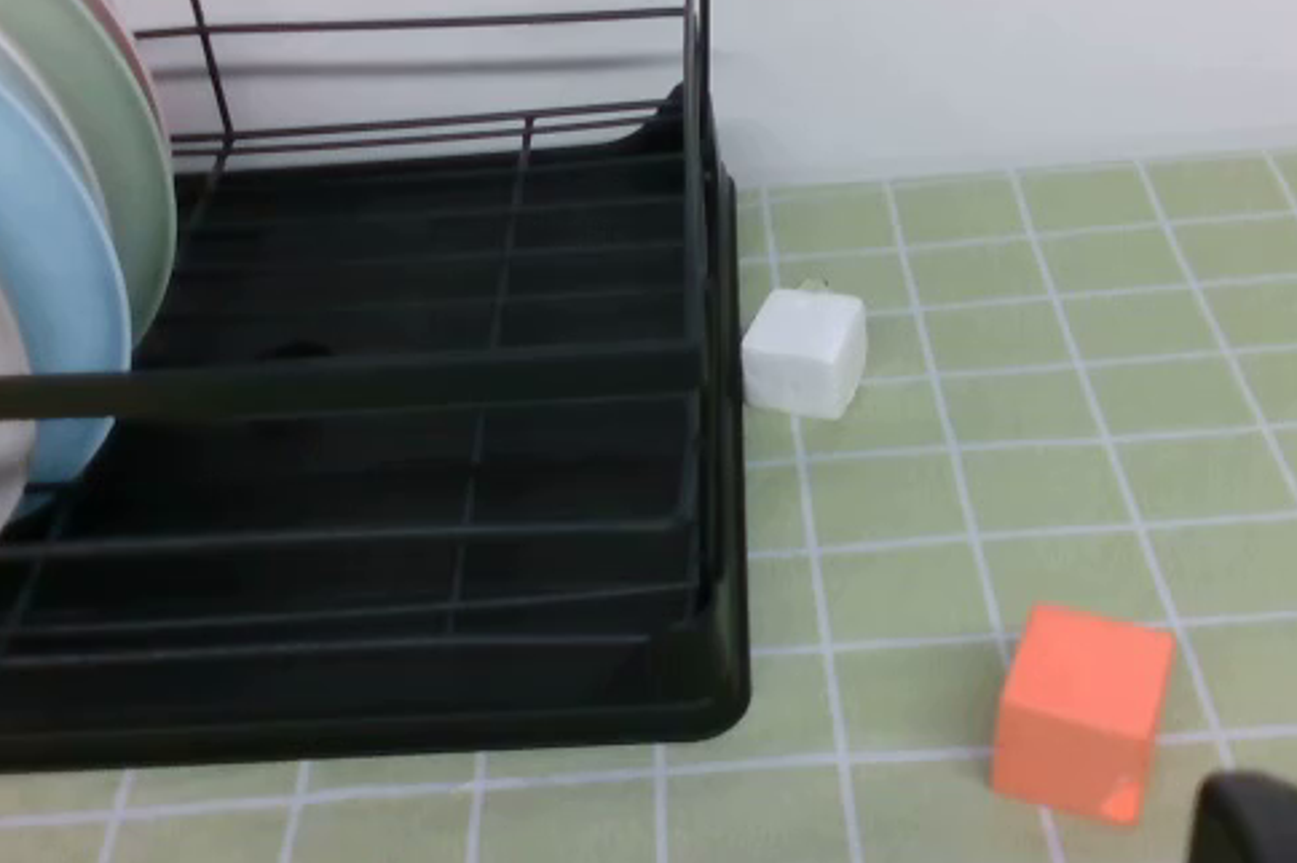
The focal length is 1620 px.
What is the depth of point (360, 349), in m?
0.611
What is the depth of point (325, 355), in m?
0.611
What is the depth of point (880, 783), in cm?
45.0
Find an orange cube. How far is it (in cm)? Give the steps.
Pixel: (1086, 714)
Edge pixels: (1056, 810), (1104, 618)
Size in pixels = √((1104 - 1056)² + (810 - 618)²) = 198 px
True size ≈ 5.3 cm
Depth = focal length × true size / size in pixels = 1620 × 5.3 / 198 = 43.4 cm
